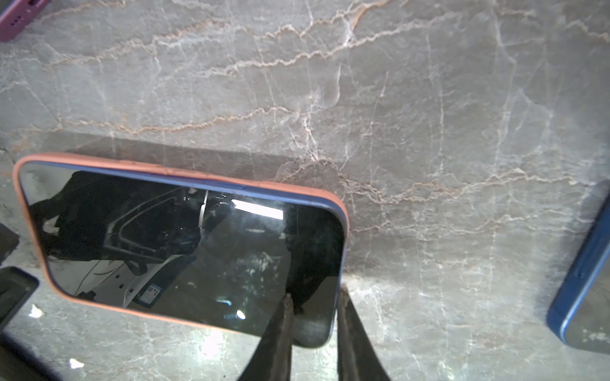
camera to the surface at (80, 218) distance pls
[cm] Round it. 10
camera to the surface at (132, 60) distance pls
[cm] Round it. 9
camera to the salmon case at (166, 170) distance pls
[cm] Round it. 10
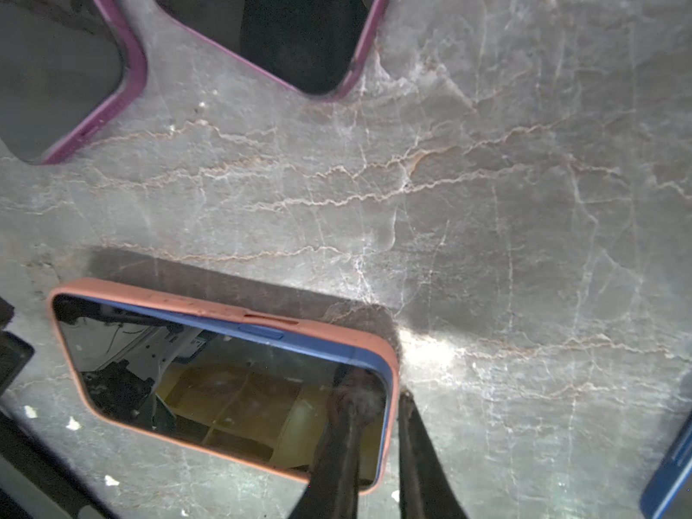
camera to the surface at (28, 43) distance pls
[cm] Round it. 11
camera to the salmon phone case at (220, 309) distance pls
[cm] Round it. 13
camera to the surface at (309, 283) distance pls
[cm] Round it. 12
